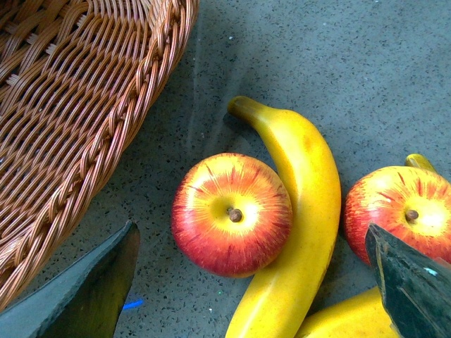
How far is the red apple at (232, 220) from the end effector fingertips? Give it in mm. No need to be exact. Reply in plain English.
Distance is 50 mm.
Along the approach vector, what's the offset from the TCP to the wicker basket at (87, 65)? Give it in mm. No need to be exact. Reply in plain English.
Approximately 137 mm.
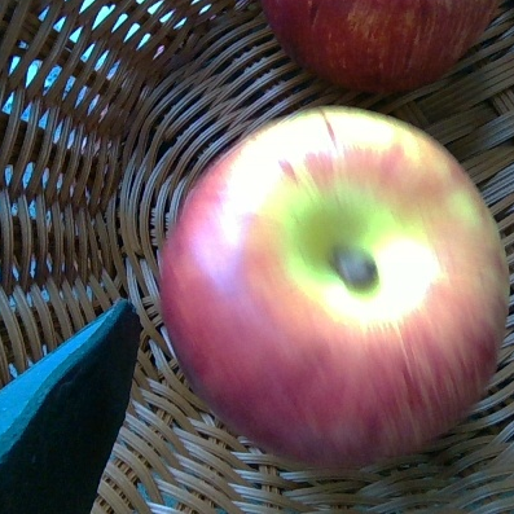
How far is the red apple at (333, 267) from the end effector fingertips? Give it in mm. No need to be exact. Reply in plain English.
Distance is 14 mm.
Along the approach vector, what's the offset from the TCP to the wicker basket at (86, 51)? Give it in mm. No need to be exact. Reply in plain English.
Approximately 80 mm.
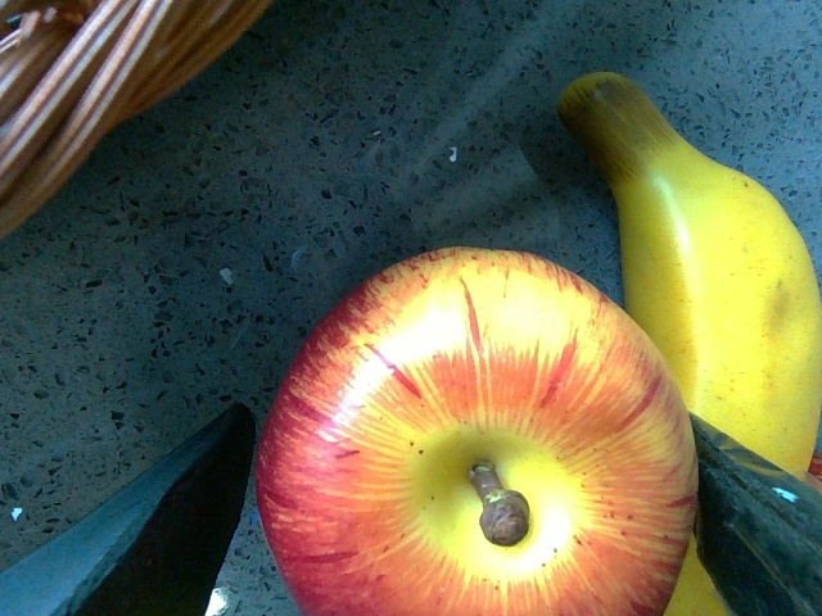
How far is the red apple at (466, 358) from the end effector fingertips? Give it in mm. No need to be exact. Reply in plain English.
Distance is 36 mm.
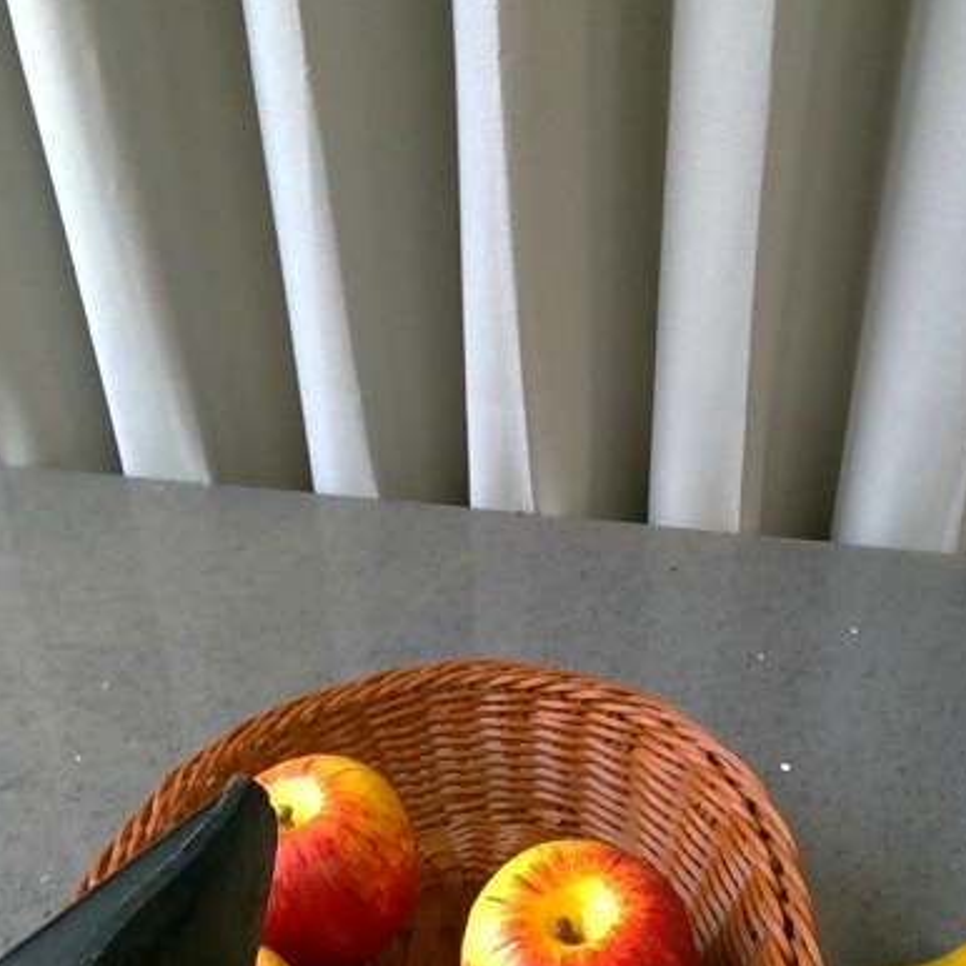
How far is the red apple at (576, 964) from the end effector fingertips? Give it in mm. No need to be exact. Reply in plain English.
Distance is 198 mm.
